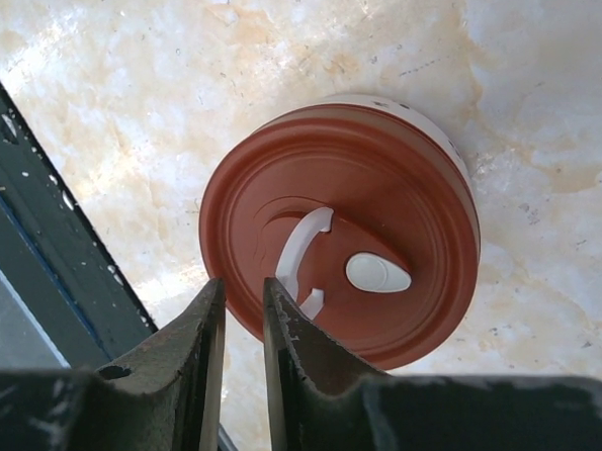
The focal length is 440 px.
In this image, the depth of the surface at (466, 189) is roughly 17 centimeters.
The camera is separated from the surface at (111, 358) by 35 centimeters.
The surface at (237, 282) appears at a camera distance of 20 centimeters.
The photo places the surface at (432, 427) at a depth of 3 centimeters.
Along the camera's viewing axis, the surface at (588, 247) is 21 centimeters out.
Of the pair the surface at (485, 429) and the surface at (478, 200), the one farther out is the surface at (478, 200).
